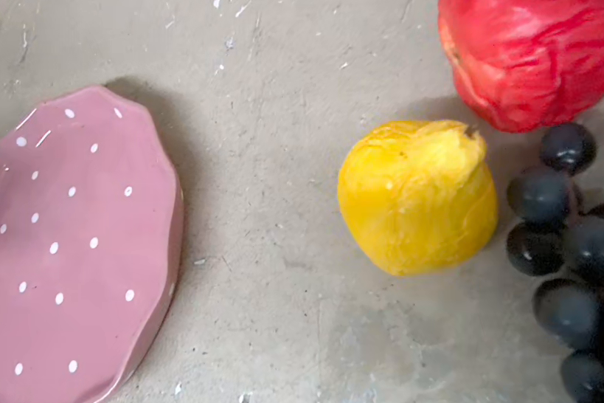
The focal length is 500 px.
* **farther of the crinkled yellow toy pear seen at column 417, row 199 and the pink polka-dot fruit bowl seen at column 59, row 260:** The pink polka-dot fruit bowl
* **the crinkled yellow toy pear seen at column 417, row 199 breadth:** 5.4 centimeters
